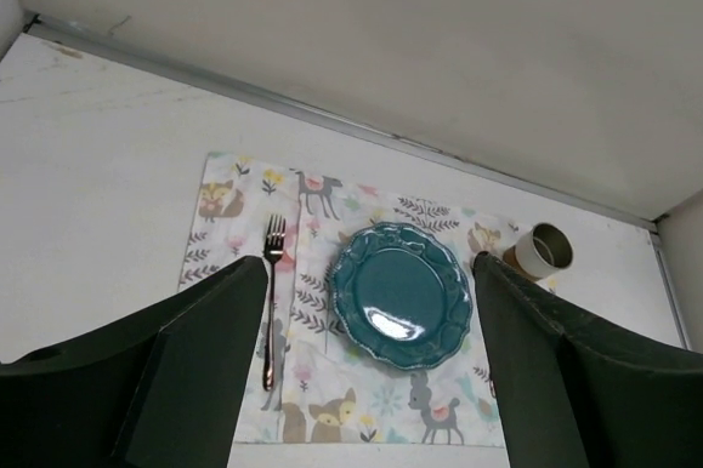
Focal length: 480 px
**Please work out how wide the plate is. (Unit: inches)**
7.7 inches

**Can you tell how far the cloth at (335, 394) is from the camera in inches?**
21.4 inches

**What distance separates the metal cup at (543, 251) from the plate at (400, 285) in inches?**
9.6 inches

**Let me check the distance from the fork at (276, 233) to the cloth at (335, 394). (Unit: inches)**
8.3 inches

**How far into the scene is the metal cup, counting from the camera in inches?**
28.9 inches

